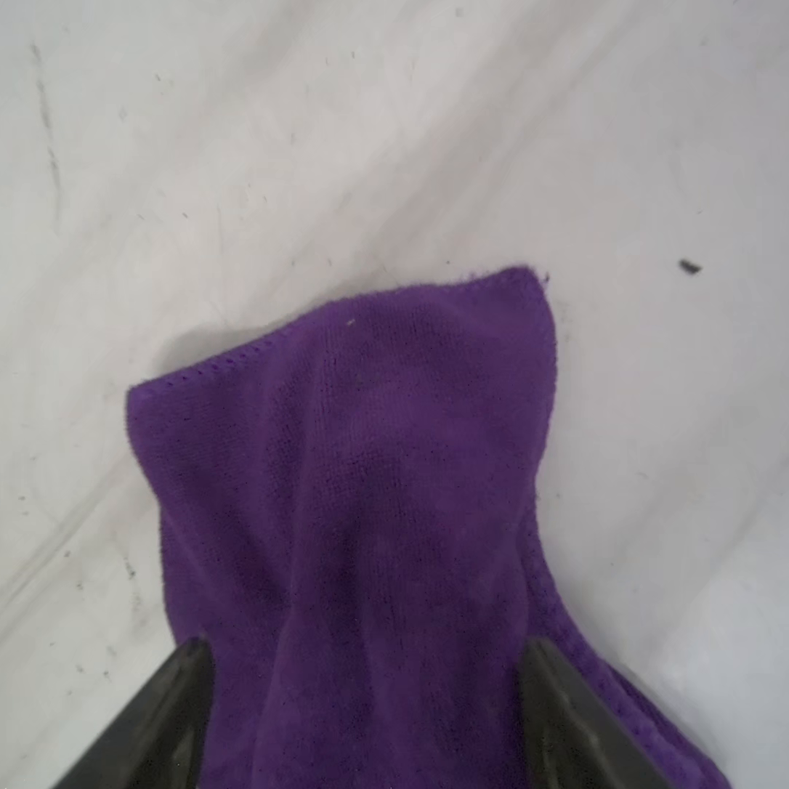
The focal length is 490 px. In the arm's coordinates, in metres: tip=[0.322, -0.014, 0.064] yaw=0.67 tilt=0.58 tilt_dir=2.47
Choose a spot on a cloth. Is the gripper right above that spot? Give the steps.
Cloth: at (365, 519)
Where the gripper would land: (393, 593)
Offset right in the image ≈ -0.004 m
Offset up in the image ≈ 0.025 m
Image right, in the arm's axes = (cos(yaw), sin(yaw)) = (cos(0.67), sin(0.67)) = (0.784, 0.621)
Image up, in the arm's axes = (-sin(yaw), cos(yaw)) = (-0.621, 0.784)
Move = offset right × image right + offset up × image up = -0.004 × (0.784, 0.621) + 0.025 × (-0.621, 0.784) = (-0.019, 0.017) m
Target = tip + move = (0.322, -0.014) + (-0.019, 0.017) = (0.303, 0.003) m
Length of the move = √((-0.019)² + 0.017²) = 0.025 m
Lined up (within 0.02 m)? 0.025 ≥ 0.02, so no
